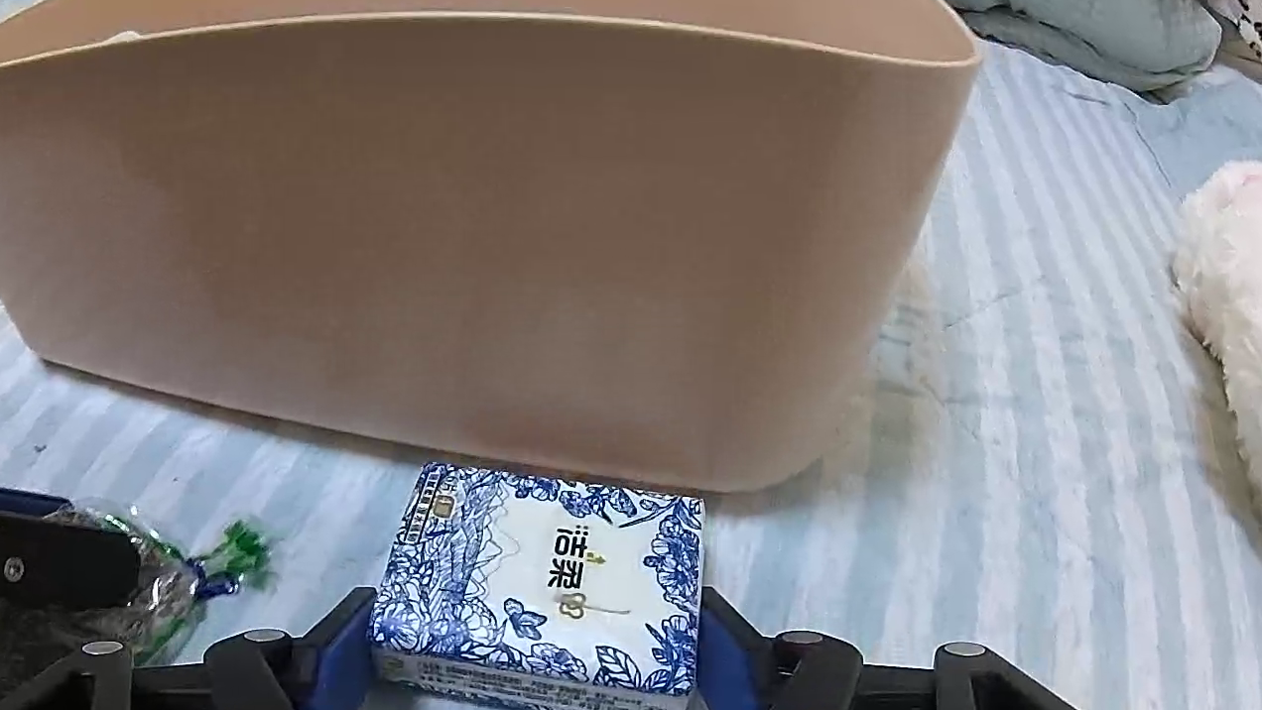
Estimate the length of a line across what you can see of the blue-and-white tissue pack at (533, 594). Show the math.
Real size ~ 5.5 cm
Edge pixels: (384, 573), (697, 618)
Apparent size = sqrt((697 - 384)**2 + (618 - 573)**2) = 316 px
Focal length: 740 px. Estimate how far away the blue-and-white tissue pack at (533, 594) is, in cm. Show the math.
Depth = focal length * real size / apparent size = 740 * 5.5 / 316 = 12.9 cm
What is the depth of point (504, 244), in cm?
12.9
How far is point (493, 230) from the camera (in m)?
0.13
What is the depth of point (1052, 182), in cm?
31.1
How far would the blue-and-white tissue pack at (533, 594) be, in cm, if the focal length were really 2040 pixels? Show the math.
Depth = focal length * real size / apparent size = 2040 * 5.5 / 316 = 35.5 cm
